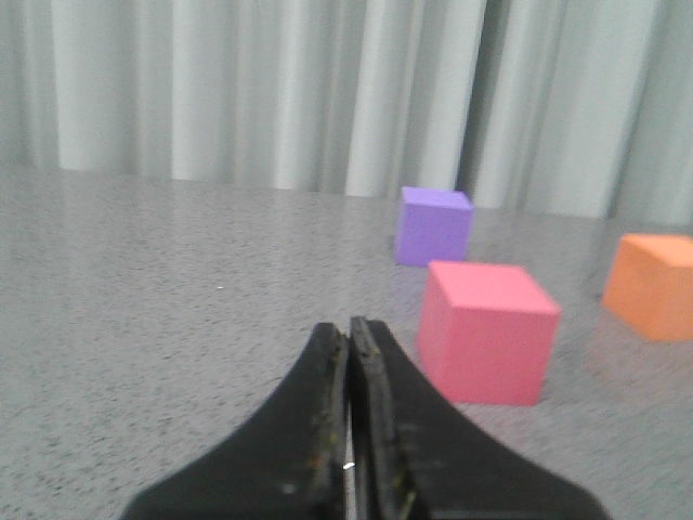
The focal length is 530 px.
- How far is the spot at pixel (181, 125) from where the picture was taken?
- 69.0 centimetres
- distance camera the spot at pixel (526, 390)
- 30.7 centimetres
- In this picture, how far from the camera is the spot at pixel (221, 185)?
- 70.3 centimetres
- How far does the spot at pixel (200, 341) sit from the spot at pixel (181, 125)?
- 42.7 centimetres
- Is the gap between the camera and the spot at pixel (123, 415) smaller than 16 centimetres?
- No
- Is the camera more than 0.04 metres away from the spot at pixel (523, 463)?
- Yes
